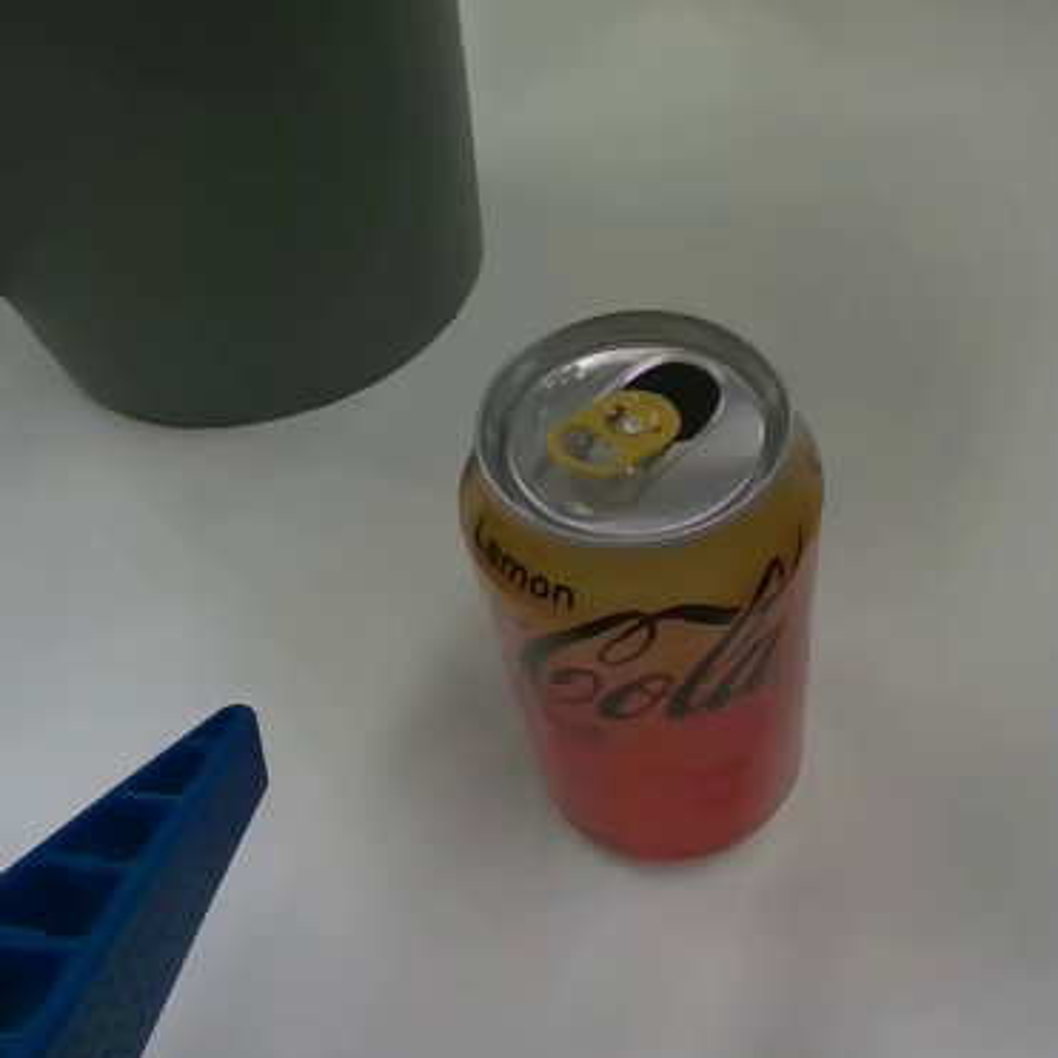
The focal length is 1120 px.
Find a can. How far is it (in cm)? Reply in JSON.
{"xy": [648, 625], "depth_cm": 18.4}
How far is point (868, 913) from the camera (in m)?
0.258
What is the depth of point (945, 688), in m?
0.296
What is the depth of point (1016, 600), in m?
0.314
